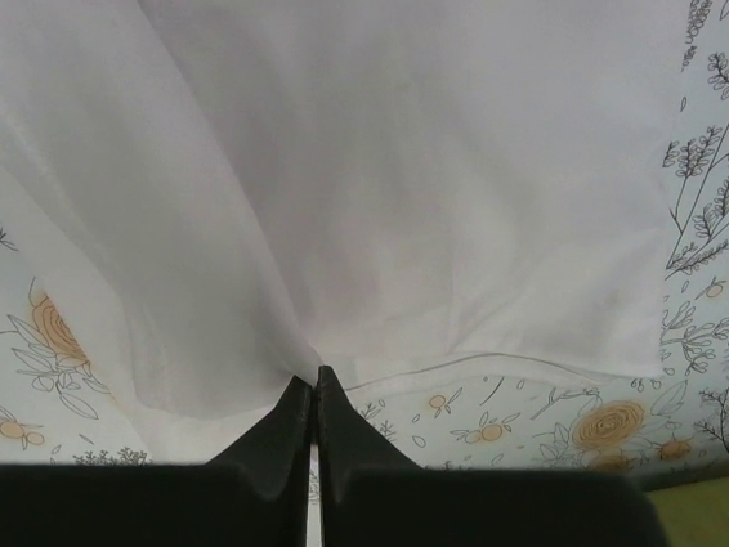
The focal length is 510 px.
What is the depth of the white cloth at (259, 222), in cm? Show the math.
Actual size ≈ 24.8 cm
Endpoints: (5, 222), (661, 222)
Size in pixels = 661 − 5 = 656 px
Depth = focal length × actual size / size in pixels = 510 × 24.8 / 656 = 19.3 cm
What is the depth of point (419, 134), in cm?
17.2
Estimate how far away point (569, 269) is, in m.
0.210
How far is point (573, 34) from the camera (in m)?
0.158
